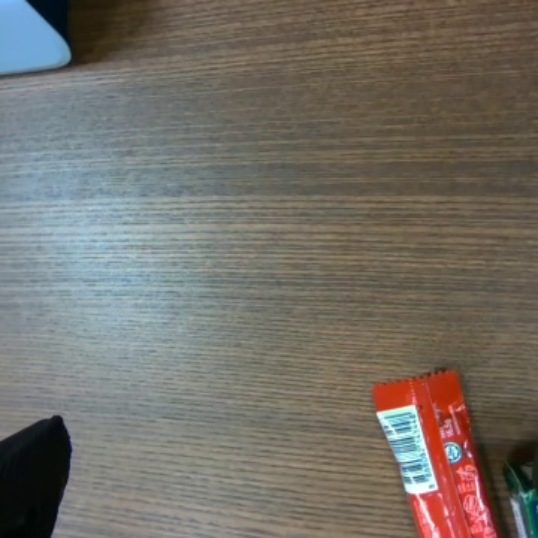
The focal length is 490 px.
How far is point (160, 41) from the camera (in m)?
0.223
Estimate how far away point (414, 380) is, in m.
0.193
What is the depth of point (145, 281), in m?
0.222
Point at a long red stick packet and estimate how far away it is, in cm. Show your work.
Pixel: (420, 402)
Edge pixels: (399, 470), (475, 451)
Apparent size = √((475 − 399)² + (470 − 451)²) = 78 px
Real size ≈ 3.0 cm
Depth = focal length × real size ÷ apparent size = 490 × 3.0 ÷ 78 = 18.8 cm
